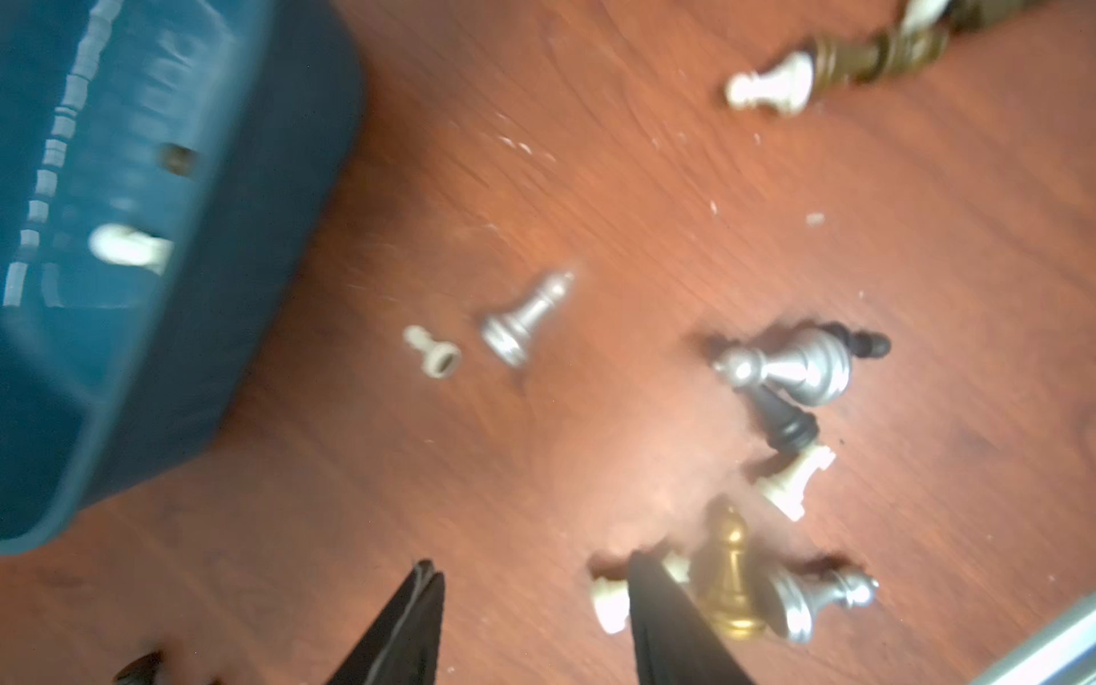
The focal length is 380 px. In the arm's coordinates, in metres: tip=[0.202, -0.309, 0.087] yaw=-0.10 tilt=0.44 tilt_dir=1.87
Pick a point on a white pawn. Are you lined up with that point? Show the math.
White pawn: at (778, 89)
Spot straight below the gripper: (573, 452)
Gap right in the image ≈ 0.075 m
Gap up in the image ≈ 0.132 m
Image right, in the arm's axes = (cos(yaw), sin(yaw)) = (cos(-0.10), sin(-0.10)) = (0.995, -0.100)
Image up, in the arm's axes = (-sin(yaw), cos(yaw)) = (0.100, 0.995)
Move = gap right × image right + gap up × image up = 0.075 × (0.995, -0.100) + 0.132 × (0.100, 0.995) = (0.088, 0.124) m
Target = tip + move = (0.202, -0.309) + (0.088, 0.124) = (0.290, -0.185) m
Length of the move = √(0.088² + 0.124²) = 0.152 m
Lined up (within 0.02 m)? 0.152 ≥ 0.02, so no
